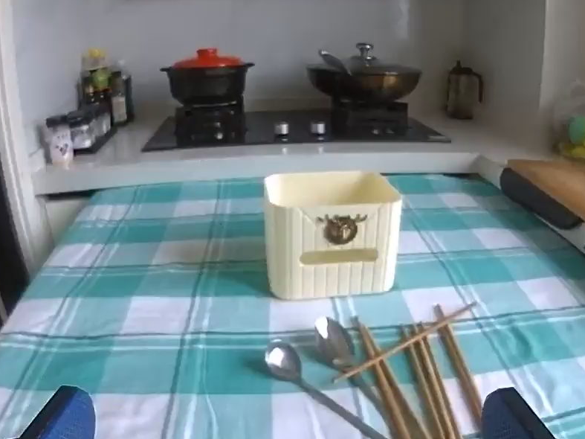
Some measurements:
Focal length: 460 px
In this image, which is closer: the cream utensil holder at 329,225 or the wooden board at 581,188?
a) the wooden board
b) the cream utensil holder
b
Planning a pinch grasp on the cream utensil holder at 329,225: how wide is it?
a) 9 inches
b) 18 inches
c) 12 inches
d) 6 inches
d
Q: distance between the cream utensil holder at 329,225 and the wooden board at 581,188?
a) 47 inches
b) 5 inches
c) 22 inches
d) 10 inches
c
